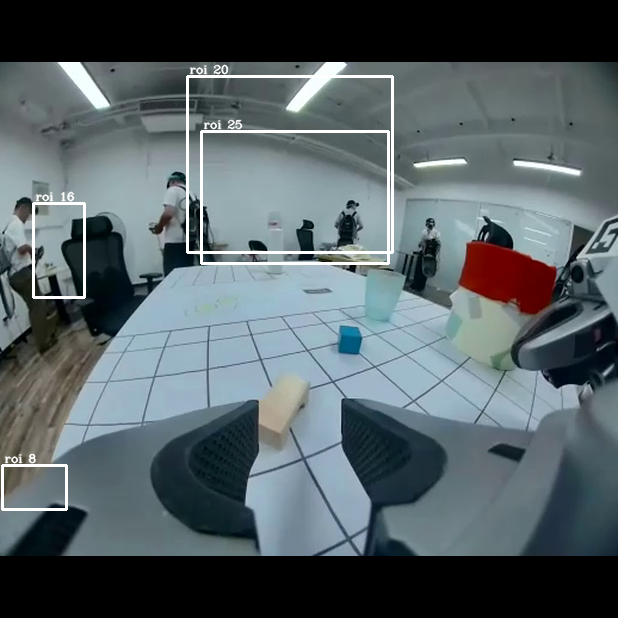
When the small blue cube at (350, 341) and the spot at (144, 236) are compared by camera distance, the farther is the spot at (144, 236).
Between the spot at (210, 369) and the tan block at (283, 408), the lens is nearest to the tan block at (283, 408).
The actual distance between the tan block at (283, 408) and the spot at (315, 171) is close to 15ft.
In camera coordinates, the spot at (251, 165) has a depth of 9ft.
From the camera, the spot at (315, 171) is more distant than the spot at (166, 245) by 6ft.
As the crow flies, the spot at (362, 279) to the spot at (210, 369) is 2ft.
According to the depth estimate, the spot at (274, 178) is 10ft from the camera.
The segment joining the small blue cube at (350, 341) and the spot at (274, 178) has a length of 13ft.
